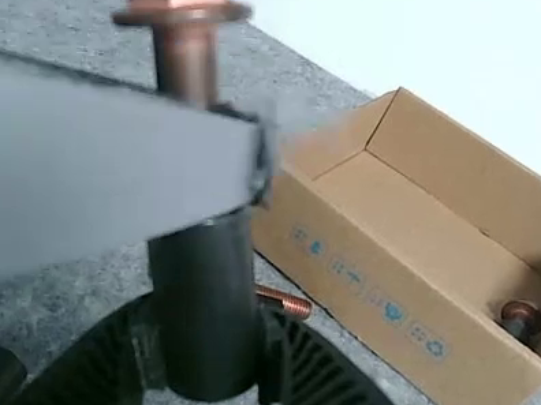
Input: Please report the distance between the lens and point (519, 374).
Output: approximately 244mm
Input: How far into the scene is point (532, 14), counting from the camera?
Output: approximately 416mm
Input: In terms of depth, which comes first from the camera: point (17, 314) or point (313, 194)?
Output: point (17, 314)
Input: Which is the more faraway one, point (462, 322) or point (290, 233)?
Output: point (290, 233)
